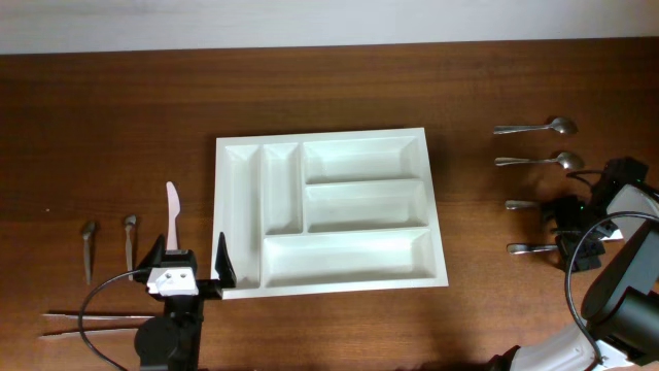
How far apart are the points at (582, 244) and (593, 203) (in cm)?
13.2
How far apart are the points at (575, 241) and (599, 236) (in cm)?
5.2
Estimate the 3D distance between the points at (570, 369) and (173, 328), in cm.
50.1
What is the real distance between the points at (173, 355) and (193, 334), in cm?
7.9
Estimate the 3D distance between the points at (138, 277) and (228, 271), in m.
0.131
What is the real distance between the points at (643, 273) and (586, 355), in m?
0.130
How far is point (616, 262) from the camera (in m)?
0.516
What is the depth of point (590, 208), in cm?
75.7
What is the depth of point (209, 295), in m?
0.724
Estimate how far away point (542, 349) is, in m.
0.634
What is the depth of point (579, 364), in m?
0.569
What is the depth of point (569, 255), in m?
0.822
